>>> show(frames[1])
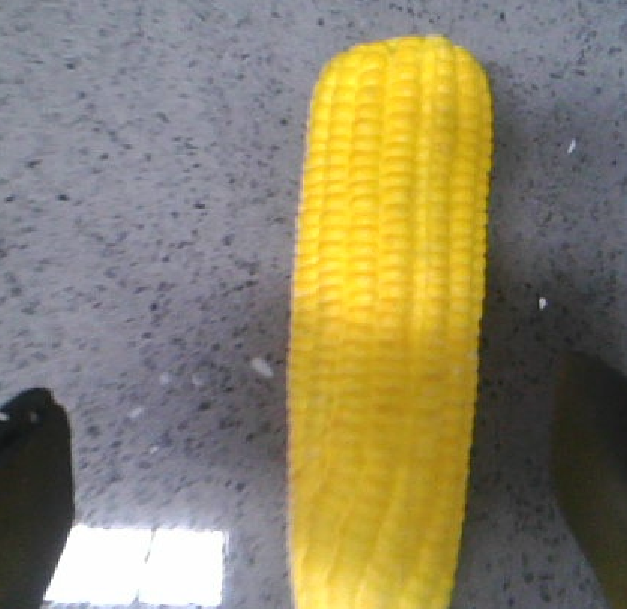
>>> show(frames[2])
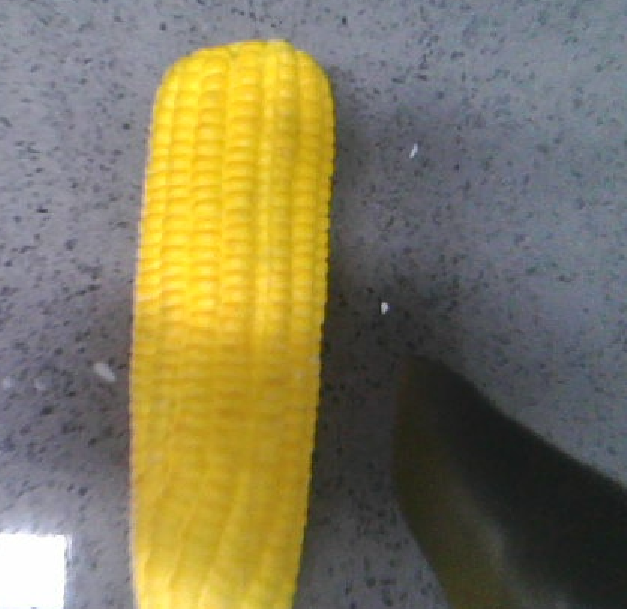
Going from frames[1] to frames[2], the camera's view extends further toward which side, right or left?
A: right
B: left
A
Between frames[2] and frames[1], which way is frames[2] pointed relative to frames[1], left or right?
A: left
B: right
B
